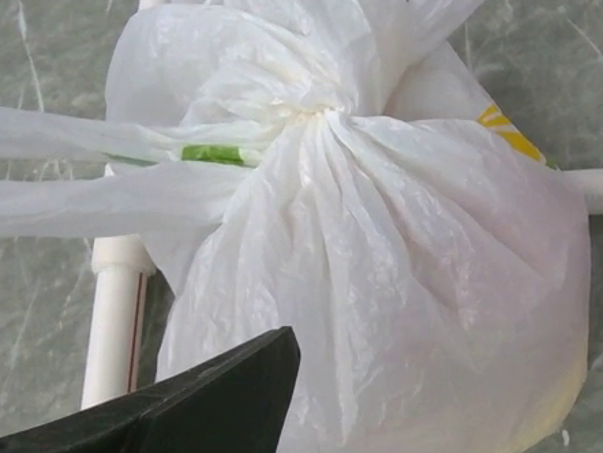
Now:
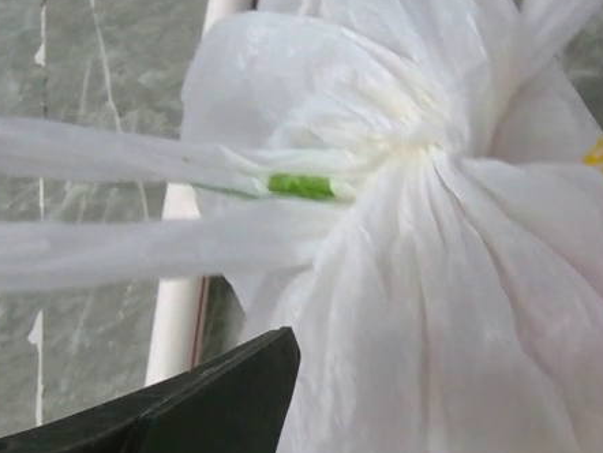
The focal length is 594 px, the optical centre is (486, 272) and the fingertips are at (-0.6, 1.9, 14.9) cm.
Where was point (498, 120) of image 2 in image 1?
[391, 91]
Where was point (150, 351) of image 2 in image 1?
[88, 356]
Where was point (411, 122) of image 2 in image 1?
[305, 86]
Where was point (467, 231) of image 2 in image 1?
[359, 178]
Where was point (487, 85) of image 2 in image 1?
[373, 53]
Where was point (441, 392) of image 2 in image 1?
[344, 322]
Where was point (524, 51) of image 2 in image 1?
[412, 30]
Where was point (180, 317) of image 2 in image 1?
[118, 320]
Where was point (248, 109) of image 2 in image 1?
[163, 95]
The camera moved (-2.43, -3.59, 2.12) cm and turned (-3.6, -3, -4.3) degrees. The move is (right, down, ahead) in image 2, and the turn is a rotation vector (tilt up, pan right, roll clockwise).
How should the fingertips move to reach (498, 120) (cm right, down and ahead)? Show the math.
Match in image 1: (391, 91)
Lens distortion: small
Without the rotation = (391, 91) rotated by (3.6, 3, 4.3) degrees = (436, 45)
Disparity in y = 45 - 120 = -75 px
Pixels from centre = 45 - 272 = -227 px
Depth = (focal length × move down - pixels from centre × move ahead) / disparity = (594 × (-3.59) - (-227) × 2.12) / (-75) = (-2132.46 - (-481.24)) / (-75) = -1651.22 / (-75) = 22.0 cm
Right of the camera = (x - centre x) × depth / focal length = (498 - 486) × 22.0 / 594 = 0.4 cm
Down from the camera = (y - centre y) × depth / focal length = (120 - 272) × 22.0 / 594 = -5.6 cm
From the fingertips = (right, down, depth) - fingertips = (0.4, -5.6, 22.0) - (-0.6, 1.9, 14.9) = (1.0, -7.5, 7.1) cm
Would closing now pinch that exact spot? no
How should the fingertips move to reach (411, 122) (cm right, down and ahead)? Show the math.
Match in image 1: (305, 86)
Lens distortion: small
Without the rotation = (305, 86) rotated by (3.6, 3, 4.3) degrees = (351, 35)
Disparity in y = 35 - 122 = -87 px
Pixels from centre = 35 - 272 = -237 px
Depth = (focal length × move down - pixels from centre × move ahead) / disparity = (594 × (-3.59) - (-237) × 2.12) / (-87) = (-2132.46 - (-502.44)) / (-87) = -1630.02 / (-87) = 18.7 cm
Right of the camera = (x - centre x) × depth / focal length = (411 - 486) × 18.7 / 594 = -2.4 cm
Down from the camera = (y - centre y) × depth / focal length = (122 - 272) × 18.7 / 594 = -4.7 cm
From the fingertips = (right, down, depth) - fingertips = (-2.4, -4.7, 18.7) - (-0.6, 1.9, 14.9) = (-1.8, -6.6, 3.8) cm
Would closing now pinch that exact spot? no
